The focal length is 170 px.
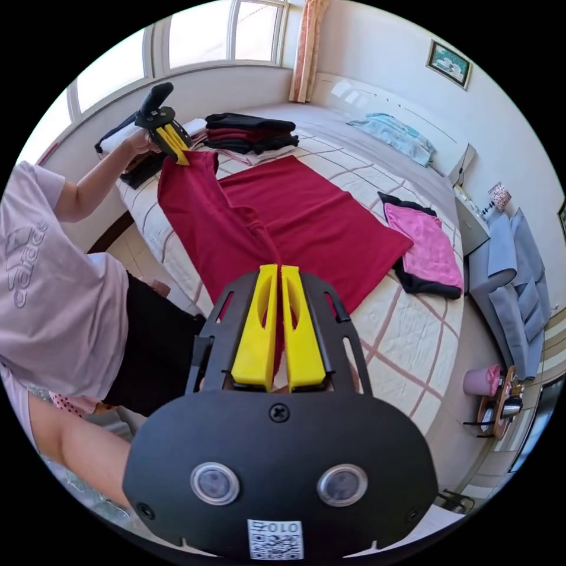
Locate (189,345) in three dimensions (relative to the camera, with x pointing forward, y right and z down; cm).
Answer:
(34.4, -22.6, 14.8)

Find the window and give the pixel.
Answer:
(194, 46)

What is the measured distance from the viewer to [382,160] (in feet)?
2.361

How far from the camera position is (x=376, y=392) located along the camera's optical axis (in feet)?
0.817

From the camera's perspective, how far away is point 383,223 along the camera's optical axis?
1.494 feet

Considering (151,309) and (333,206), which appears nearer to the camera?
(151,309)

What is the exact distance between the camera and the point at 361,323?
12.20 inches

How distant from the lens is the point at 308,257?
36.2cm

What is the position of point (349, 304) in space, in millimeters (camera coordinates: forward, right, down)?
(322, 138, 44)

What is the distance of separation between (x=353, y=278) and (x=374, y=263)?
3.16 inches

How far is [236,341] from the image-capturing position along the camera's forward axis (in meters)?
0.071

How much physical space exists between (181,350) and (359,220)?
1.927 feet

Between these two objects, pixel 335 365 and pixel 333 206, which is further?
pixel 333 206

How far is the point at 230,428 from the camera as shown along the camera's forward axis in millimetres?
38

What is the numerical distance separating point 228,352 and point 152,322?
0.406 meters

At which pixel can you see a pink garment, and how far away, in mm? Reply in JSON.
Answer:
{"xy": [428, 245], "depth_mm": 391}

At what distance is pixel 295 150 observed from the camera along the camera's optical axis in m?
0.616

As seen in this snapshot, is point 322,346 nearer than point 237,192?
Yes

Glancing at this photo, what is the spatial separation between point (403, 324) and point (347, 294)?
160 millimetres
